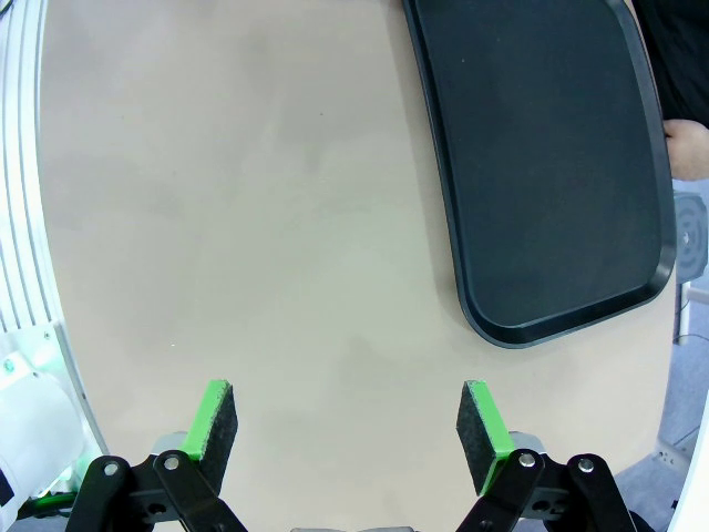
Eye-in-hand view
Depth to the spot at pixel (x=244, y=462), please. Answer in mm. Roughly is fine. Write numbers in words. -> Three hundred five millimetres
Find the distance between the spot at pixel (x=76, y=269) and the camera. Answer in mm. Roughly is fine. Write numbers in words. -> Two hundred sixty-four millimetres
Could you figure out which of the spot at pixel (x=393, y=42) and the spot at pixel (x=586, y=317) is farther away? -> The spot at pixel (x=586, y=317)
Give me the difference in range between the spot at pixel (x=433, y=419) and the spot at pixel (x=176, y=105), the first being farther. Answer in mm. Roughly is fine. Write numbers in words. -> Sixty-three millimetres
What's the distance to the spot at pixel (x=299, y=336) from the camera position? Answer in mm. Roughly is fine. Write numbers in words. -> Two hundred ninety-six millimetres
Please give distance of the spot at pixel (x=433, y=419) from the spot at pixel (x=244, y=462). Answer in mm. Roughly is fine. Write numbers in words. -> One hundred sixty-six millimetres
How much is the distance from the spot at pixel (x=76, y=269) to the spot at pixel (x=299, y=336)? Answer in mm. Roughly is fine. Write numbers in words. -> One hundred eighty-nine millimetres
